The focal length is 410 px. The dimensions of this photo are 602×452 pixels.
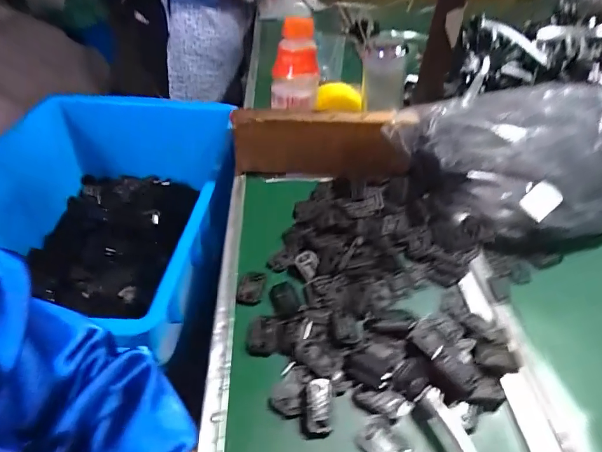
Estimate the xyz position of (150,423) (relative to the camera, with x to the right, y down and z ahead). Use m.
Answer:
(-0.096, 0.126, 0.260)

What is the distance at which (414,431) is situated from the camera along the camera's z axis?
0.338 m

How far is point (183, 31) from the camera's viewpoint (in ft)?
3.214

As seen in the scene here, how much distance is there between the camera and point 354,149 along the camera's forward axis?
0.578 meters

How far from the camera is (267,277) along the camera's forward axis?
45.2 centimetres

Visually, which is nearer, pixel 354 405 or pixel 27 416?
pixel 27 416

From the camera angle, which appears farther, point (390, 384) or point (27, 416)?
point (390, 384)

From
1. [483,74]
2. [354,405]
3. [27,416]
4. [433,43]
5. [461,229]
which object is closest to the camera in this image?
[27,416]

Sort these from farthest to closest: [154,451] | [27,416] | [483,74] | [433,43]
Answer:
[483,74]
[433,43]
[154,451]
[27,416]

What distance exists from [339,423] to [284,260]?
18.9 cm

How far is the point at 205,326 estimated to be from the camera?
0.525 meters

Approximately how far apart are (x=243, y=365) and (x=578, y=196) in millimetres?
428

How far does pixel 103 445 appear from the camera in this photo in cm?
24.1

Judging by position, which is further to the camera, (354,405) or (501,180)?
(501,180)

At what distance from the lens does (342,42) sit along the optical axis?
635 mm

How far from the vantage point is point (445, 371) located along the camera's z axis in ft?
1.216

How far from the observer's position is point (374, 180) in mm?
557

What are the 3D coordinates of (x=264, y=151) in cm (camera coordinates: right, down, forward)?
(-5.3, -10.7, 59.3)

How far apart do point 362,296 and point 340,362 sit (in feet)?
0.267

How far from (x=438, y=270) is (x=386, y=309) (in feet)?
0.308

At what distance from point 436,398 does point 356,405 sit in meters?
0.070

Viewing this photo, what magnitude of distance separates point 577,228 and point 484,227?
11.3cm

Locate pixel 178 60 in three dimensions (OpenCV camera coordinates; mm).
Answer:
(-308, -413, 1018)
